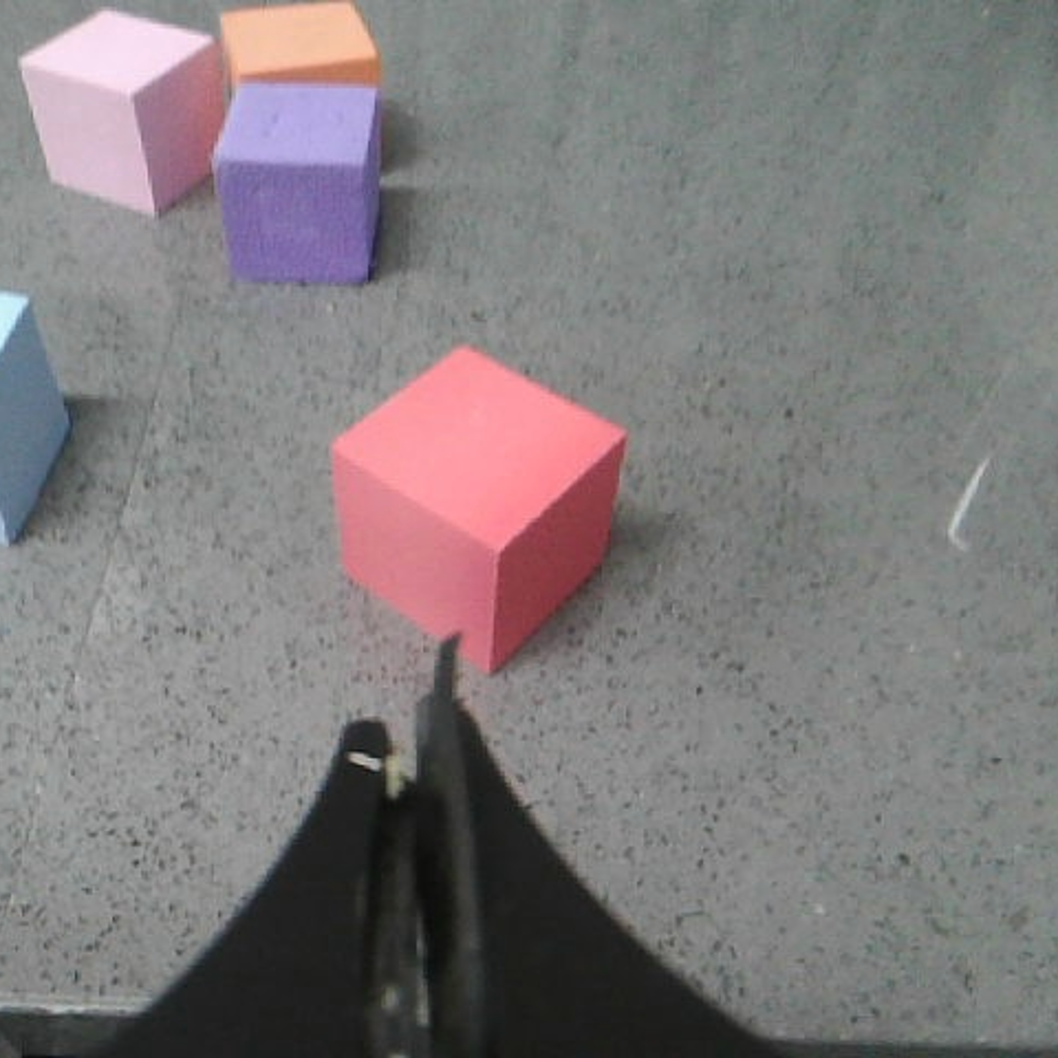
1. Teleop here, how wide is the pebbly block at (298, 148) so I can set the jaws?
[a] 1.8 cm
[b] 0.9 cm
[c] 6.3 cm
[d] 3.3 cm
[c] 6.3 cm
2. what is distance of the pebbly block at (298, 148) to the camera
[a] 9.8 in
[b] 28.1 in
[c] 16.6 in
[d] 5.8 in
[c] 16.6 in
